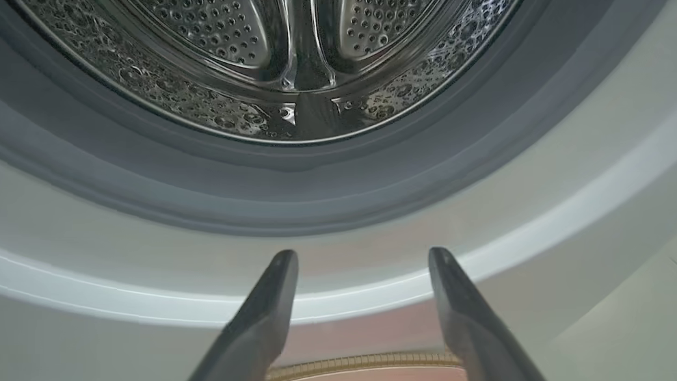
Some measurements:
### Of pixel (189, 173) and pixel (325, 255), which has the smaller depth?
pixel (189, 173)

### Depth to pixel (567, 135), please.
about 17.2 cm

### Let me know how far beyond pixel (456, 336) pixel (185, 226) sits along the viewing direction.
about 11.6 cm

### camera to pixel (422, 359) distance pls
about 28.6 cm

